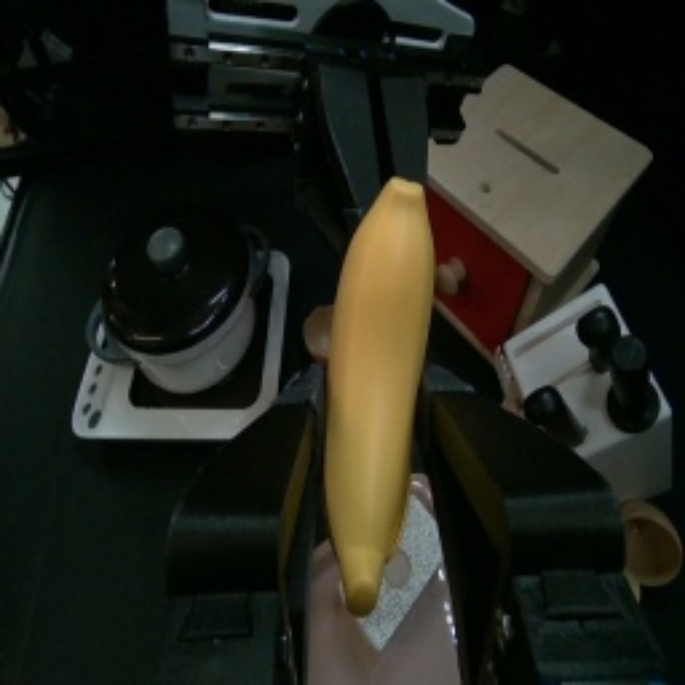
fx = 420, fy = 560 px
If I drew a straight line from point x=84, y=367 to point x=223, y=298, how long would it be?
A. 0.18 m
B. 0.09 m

A.

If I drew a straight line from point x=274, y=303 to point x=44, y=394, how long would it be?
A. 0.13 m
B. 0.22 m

B.

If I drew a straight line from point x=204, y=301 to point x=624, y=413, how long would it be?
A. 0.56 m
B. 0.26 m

B.

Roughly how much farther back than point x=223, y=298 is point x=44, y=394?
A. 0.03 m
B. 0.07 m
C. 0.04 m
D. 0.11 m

B.

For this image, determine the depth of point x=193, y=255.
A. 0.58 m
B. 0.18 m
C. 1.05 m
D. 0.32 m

D.

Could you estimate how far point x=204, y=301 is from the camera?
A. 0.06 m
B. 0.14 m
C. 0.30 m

C.

